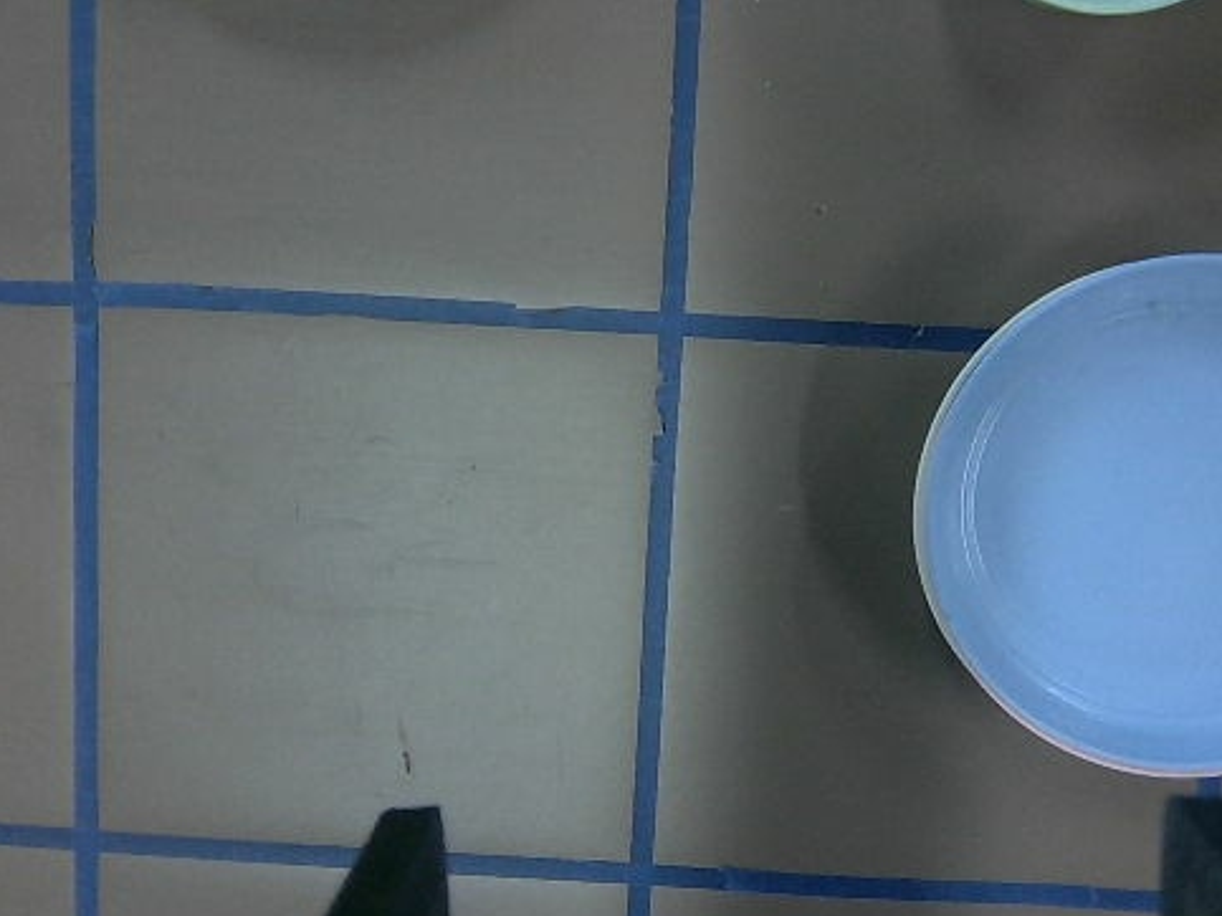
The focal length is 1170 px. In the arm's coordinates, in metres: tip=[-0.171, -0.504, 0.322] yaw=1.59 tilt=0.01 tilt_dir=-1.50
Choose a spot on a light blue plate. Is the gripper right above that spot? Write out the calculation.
Light blue plate: pixel (1190, 522)
Where the gripper would land: (746, 458)
Error right in the picture: about 0.184 m
Error up in the picture: about -0.027 m
Picture right, in the arm's axes = (cos(yaw), sin(yaw)) = (cos(1.59), sin(1.59)) = (-0.019, 1.000)
Picture up, in the arm's axes = (-sin(yaw), cos(yaw)) = (-1.000, -0.019)
Move = error right * picture right + error up * picture up = 0.184 * (-0.019, 1.000) + (-0.027) * (-1.000, -0.019) = (0.024, 0.185) m
New position = tip + move = (-0.171, -0.504) + (0.024, 0.185) = (-0.147, -0.319) m
Length of the move = sqrt(0.024^2 + 0.185^2) = 0.187 m
Lined up (within 0.02 m)? 0.187 >= 0.02, so no
